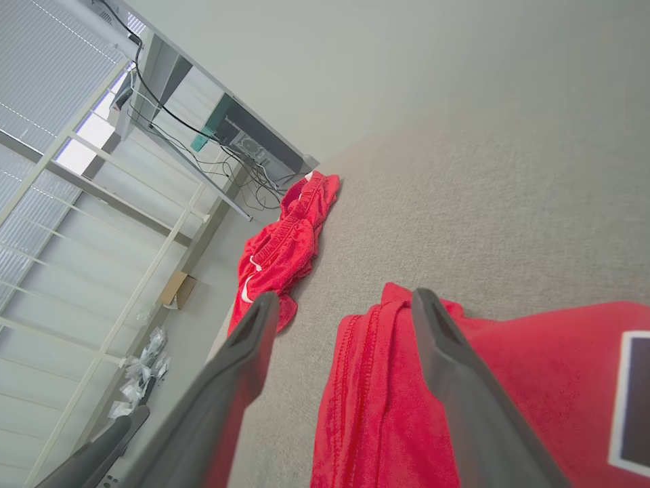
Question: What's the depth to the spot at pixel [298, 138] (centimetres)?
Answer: The depth is 104.6 cm.

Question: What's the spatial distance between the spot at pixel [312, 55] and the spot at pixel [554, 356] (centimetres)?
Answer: I get 79.6 cm.

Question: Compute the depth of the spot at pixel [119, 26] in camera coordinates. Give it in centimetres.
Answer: Roughly 110.4 cm from the viewpoint.

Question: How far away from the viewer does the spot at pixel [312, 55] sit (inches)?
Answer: Somewhere near 29.9 in.

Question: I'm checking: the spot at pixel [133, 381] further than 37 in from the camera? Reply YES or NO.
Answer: YES

